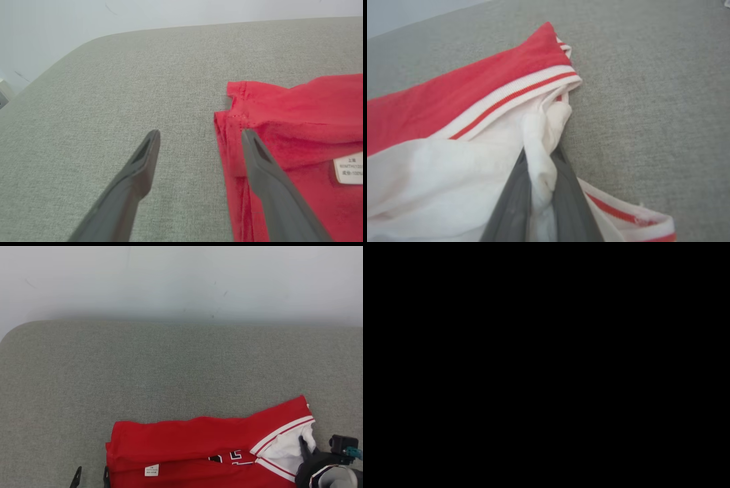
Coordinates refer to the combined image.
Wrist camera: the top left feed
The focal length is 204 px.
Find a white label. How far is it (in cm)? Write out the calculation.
Pixel: (352, 167)
Edge pixels: (350, 155), (355, 185)
Size in the image = √((355 - 350)² + (185 - 155)²) = 30 px
Actual size ≈ 2.2 cm
Depth = focal length · actual size / size in the image = 204 · 2.2 / 30 = 15.0 cm
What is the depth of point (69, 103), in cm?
24.5
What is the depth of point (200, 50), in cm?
29.3
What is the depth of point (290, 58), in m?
0.250
